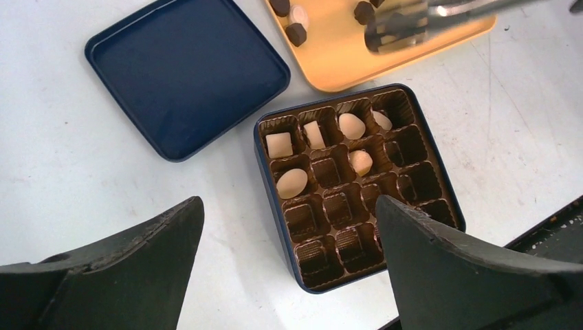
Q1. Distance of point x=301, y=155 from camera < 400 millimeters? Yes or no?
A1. Yes.

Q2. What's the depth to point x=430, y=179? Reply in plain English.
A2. The camera is 328 millimeters from point x=430, y=179.

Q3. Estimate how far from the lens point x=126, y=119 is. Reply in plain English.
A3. Close to 339 millimeters.

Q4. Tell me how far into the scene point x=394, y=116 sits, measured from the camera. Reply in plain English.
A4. Depth: 363 millimeters.

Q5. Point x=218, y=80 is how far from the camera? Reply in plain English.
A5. It's roughly 362 millimeters from the lens.

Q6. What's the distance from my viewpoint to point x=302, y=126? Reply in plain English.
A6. Somewhere near 342 millimeters.

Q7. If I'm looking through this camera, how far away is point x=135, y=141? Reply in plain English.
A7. Approximately 335 millimeters.

